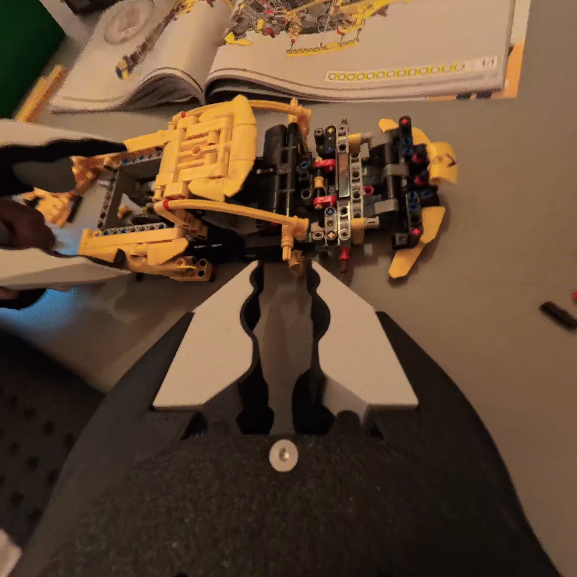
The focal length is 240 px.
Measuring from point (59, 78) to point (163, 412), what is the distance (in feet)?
1.728

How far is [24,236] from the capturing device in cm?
18.8

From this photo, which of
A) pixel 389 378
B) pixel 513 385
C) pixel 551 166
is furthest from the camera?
pixel 551 166

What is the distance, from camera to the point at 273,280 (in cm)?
18.1

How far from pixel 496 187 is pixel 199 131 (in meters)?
0.190

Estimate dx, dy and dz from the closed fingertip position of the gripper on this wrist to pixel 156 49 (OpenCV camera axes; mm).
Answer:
(-137, -233, 100)

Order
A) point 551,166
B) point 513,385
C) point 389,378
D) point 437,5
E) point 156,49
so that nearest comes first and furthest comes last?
point 389,378 < point 513,385 < point 551,166 < point 437,5 < point 156,49

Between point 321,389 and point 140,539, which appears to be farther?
point 321,389

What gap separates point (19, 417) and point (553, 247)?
373 millimetres

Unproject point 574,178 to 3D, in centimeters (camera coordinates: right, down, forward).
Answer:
(17.2, -6.6, 14.6)

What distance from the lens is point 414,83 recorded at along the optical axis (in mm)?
191

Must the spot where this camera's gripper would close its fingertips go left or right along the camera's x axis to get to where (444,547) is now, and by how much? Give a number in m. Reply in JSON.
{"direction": "right", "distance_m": 0.026}

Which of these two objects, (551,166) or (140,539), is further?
(551,166)

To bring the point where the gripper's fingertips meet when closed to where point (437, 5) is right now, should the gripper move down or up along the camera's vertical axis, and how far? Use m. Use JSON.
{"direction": "up", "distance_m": 0.225}

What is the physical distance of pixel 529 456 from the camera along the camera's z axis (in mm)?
119

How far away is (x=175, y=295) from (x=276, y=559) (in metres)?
0.189

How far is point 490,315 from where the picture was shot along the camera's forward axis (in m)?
0.139

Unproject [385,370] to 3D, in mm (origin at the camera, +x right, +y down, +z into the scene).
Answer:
(29, 24, 72)

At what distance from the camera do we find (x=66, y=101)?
0.317 metres

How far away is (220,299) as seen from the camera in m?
0.101

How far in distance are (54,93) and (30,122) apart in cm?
5.3

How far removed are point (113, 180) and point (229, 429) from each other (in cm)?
22.2

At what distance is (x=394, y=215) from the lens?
14.4cm

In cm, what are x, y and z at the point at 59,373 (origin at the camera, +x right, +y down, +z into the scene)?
(-18.4, 6.9, 19.4)

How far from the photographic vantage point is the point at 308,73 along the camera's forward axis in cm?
21.5

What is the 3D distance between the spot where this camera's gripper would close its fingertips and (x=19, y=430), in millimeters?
228

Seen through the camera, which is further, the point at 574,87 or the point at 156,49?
the point at 156,49
